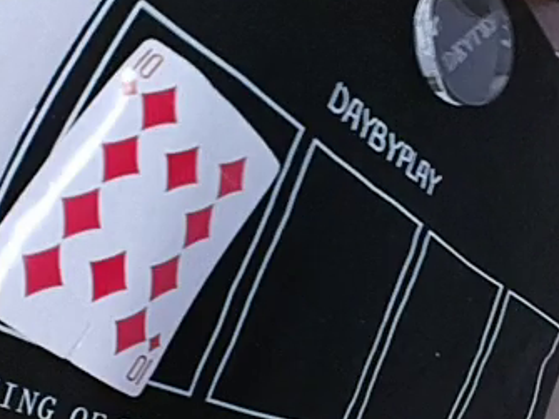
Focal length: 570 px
[request] So how far away from us is the point at x=371, y=47 in this picture? (Unit: millimetres)
[reply] 207 mm.
[request] Find the ten. Give the pixel, then the depth in millimetres.
[reply] x=129, y=207, 149 mm
